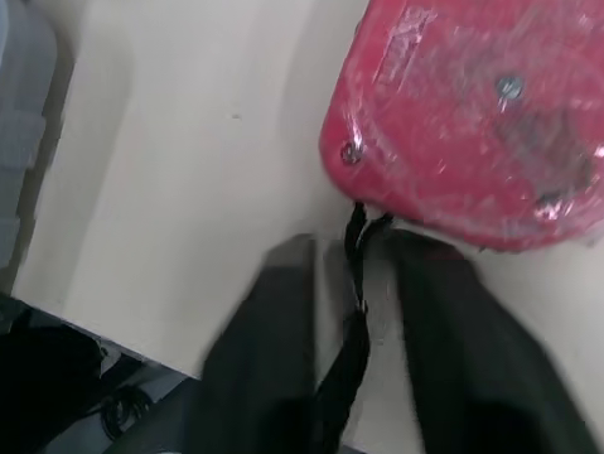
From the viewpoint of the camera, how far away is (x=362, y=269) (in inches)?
4.23

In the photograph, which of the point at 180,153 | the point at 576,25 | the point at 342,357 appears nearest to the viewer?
the point at 576,25

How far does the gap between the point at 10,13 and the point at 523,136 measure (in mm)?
106

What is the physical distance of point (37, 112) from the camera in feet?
0.389

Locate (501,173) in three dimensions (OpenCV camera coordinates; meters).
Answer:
(0.035, -0.009, 0.086)

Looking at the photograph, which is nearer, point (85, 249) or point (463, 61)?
point (463, 61)

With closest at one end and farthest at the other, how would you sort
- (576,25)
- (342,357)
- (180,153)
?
(576,25)
(342,357)
(180,153)

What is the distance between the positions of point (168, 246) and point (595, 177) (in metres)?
0.097

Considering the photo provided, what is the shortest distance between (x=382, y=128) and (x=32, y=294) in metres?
0.109

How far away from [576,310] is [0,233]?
0.439 feet

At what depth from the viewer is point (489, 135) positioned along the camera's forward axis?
0.281ft

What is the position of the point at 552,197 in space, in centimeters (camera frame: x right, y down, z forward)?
(4.3, -0.5, 8.5)

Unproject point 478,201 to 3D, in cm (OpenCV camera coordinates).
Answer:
(3.1, -0.5, 8.7)

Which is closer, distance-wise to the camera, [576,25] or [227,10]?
[576,25]

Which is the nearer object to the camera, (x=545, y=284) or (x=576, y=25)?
(x=576, y=25)

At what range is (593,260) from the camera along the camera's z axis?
105 mm

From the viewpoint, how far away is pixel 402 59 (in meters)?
0.088

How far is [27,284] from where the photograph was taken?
13.9 centimetres

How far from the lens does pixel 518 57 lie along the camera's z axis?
0.084 m

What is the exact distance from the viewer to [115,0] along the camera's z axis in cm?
13.0

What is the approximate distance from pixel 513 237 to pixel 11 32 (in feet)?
0.358

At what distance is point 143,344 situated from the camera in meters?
0.131
